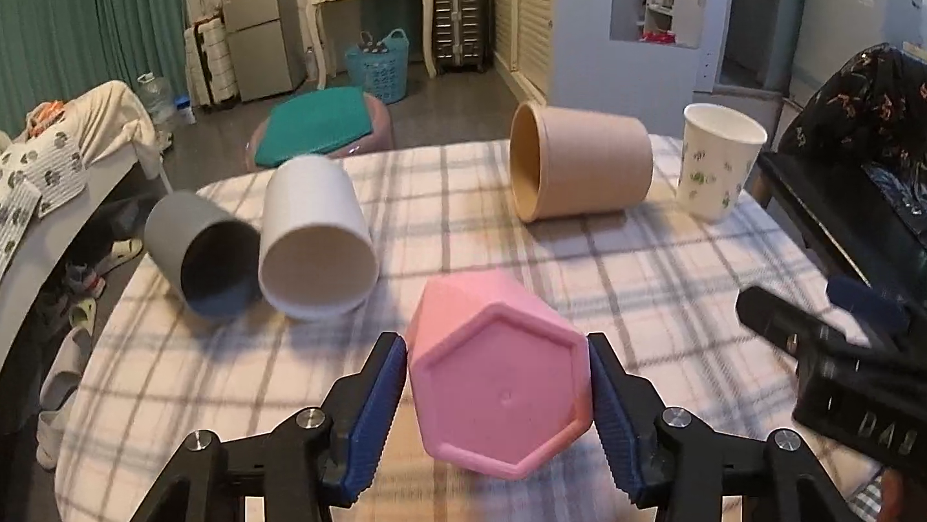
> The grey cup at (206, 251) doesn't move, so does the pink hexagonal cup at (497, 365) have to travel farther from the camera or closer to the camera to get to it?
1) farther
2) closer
1) farther
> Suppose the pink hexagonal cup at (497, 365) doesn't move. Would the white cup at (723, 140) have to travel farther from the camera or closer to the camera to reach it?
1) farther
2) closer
2) closer
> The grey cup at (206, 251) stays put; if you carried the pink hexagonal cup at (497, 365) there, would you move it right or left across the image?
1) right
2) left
2) left
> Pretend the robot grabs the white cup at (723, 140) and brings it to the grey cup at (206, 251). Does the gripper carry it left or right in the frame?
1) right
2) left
2) left
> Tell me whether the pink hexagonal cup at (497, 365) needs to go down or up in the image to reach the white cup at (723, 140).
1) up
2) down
1) up
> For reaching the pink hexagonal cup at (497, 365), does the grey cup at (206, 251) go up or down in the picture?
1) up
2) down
2) down
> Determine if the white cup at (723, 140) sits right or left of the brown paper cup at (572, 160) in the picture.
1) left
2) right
2) right
